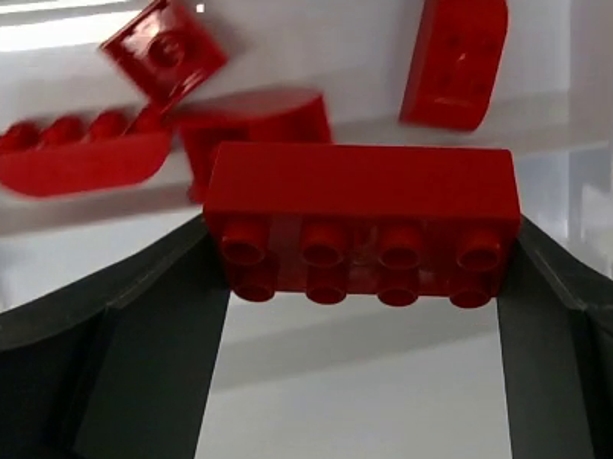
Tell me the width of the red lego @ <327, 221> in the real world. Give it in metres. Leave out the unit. 0.035
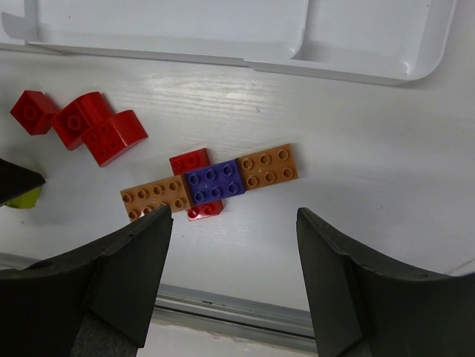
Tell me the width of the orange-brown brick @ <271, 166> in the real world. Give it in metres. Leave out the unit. 0.030
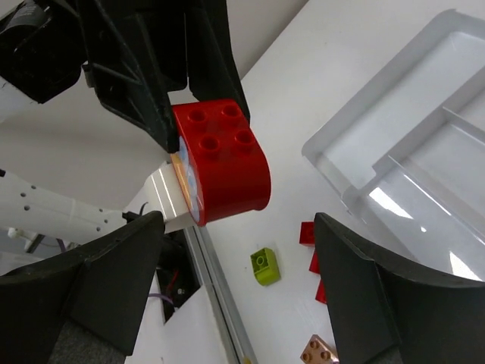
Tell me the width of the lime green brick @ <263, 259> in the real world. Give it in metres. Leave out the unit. 0.037
